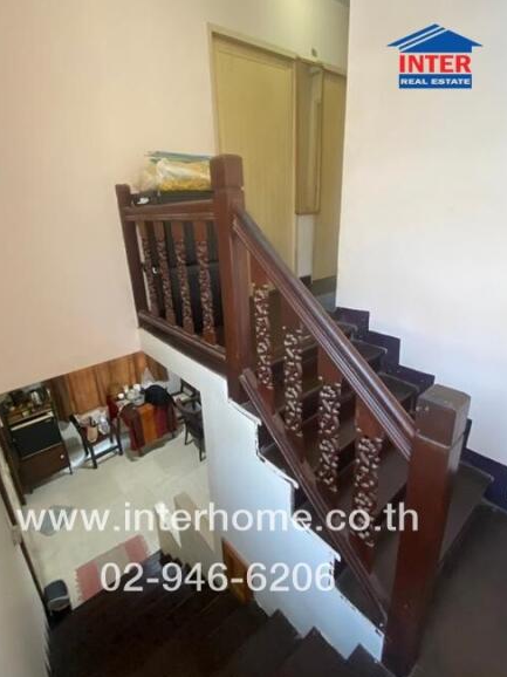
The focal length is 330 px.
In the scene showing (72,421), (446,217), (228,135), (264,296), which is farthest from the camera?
(72,421)

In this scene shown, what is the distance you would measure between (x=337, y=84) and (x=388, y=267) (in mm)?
2141

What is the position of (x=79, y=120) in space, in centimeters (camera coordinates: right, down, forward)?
(-97, -121, 174)

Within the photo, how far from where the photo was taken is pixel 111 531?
3.84 metres

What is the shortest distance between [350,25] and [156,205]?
1473mm

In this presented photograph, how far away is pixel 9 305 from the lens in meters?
1.72

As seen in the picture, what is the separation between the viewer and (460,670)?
1.25m

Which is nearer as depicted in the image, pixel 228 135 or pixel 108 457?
pixel 228 135

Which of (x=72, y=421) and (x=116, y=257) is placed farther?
(x=72, y=421)

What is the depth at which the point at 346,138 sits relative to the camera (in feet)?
6.57

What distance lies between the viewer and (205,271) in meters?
1.59

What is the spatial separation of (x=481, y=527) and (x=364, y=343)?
1.07 meters

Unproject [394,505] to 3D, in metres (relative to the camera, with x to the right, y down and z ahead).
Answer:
(0.59, 0.71, 1.49)

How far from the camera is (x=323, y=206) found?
10.5 feet

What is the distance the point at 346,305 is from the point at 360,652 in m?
1.72

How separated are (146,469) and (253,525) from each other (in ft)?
10.4

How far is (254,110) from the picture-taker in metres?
2.54

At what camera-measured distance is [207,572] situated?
2756mm

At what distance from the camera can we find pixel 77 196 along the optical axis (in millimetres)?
1821

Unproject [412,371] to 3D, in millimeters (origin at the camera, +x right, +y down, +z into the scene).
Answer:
(914, 187, 1989)

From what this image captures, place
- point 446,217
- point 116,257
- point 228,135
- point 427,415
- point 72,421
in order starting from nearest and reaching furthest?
point 427,415
point 446,217
point 116,257
point 228,135
point 72,421

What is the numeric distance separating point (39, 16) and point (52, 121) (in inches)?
18.2

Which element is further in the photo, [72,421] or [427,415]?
[72,421]
